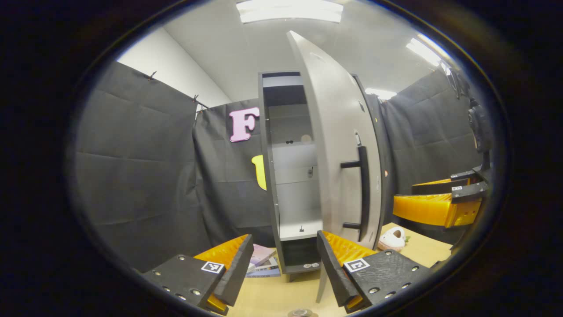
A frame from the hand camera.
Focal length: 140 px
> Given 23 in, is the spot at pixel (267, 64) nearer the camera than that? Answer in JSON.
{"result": false}
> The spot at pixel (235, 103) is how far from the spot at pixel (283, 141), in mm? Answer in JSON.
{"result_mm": 430}
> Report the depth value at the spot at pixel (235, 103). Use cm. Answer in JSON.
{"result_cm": 61.9}
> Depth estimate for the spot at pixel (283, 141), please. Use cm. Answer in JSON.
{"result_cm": 36.7}
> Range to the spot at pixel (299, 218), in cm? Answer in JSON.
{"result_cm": 29.5}
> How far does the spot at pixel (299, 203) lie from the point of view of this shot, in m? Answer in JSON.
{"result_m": 0.350}
